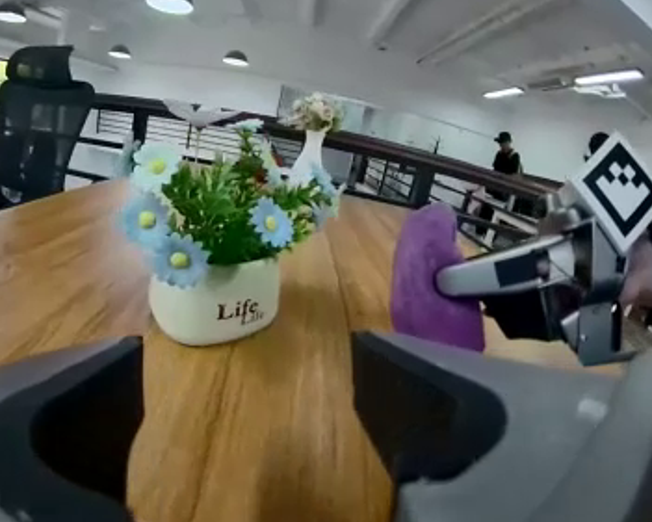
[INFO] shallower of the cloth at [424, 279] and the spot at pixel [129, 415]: the spot at pixel [129, 415]
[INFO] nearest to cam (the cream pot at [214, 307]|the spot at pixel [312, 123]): the cream pot at [214, 307]
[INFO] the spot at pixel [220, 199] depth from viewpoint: 18 cm
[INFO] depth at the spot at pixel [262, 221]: 18 cm
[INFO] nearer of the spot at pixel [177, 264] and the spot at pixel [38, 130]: the spot at pixel [177, 264]
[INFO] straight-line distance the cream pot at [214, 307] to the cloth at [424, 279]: 17 cm
